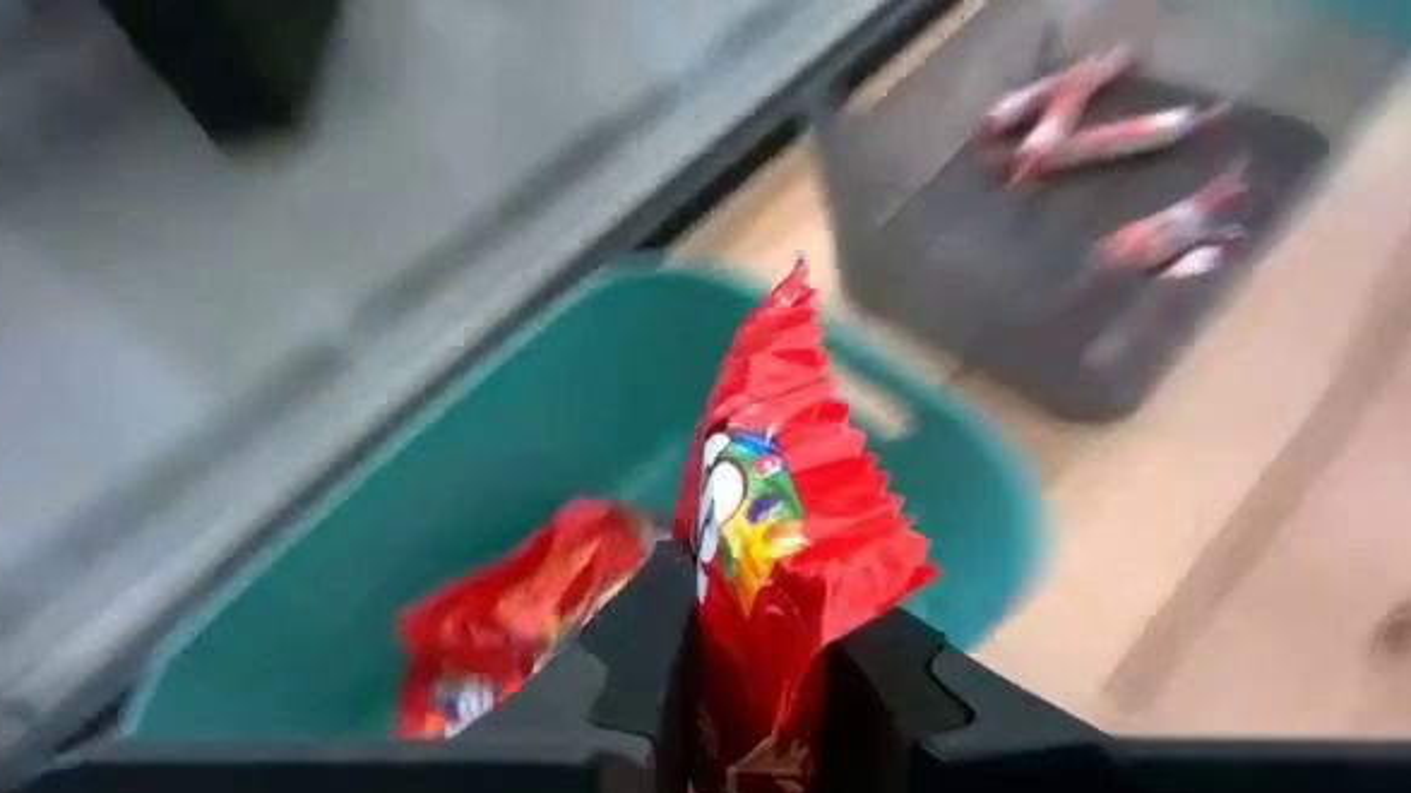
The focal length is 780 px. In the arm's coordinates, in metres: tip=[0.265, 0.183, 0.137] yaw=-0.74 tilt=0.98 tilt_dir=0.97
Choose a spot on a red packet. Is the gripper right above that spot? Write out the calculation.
Red packet: at (808, 549)
Where the gripper would land: (735, 575)
Error right in the picture ~ 0.011 m
Error up in the picture ~ -0.012 m (measured parallel to the ground, though from here the point appears above the landing spot)
Picture right, in the arm's axes = (cos(yaw), sin(yaw)) = (cos(-0.74), sin(-0.74)) = (0.738, -0.674)
Picture up, in the arm's axes = (-sin(yaw), cos(yaw)) = (0.674, 0.738)
Move = error right * picture right + error up * picture up = 0.011 * (0.738, -0.674) + (-0.012) * (0.674, 0.738) = (0.000, -0.016) m
New position = tip + move = (0.265, 0.183) + (0.000, -0.016) = (0.265, 0.167) m
Length of the move = sqrt(0.000**2 + (-0.016)**2) = 0.016 m
Lined up (within 0.02 m)? 0.016 < 0.02, so yes
